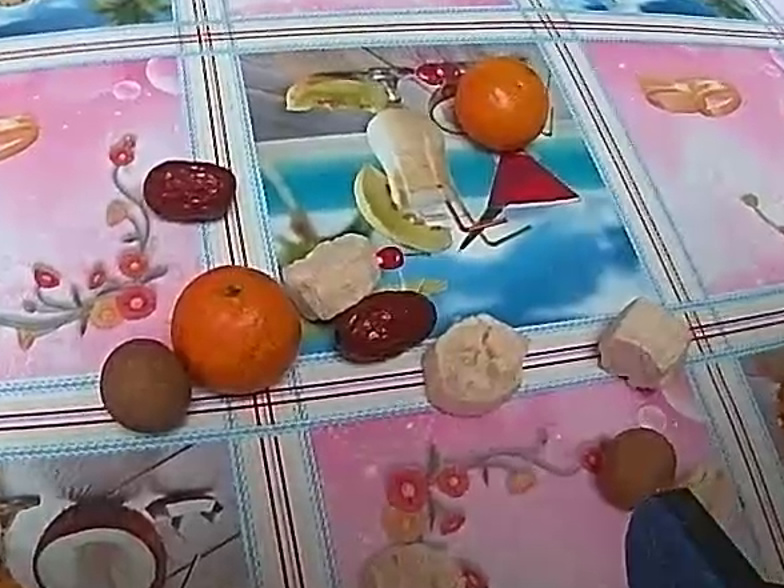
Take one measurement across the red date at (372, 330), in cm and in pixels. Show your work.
Physical size ≈ 3.1 cm
Edges: (335, 349), (431, 301)
Size in the image = √((431 − 335)² + (349 − 301)²) = 107 px
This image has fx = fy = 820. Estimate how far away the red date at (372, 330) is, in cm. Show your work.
Depth = focal length × physical size ÷ size in the image = 820 × 3.1 ÷ 107 = 23.8 cm
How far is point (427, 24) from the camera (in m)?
0.321
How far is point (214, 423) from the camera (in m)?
0.218
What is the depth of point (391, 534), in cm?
20.3
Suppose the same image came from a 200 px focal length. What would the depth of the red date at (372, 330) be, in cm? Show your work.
Depth = focal length × physical size ÷ size in the image = 200 × 3.1 ÷ 107 = 5.8 cm
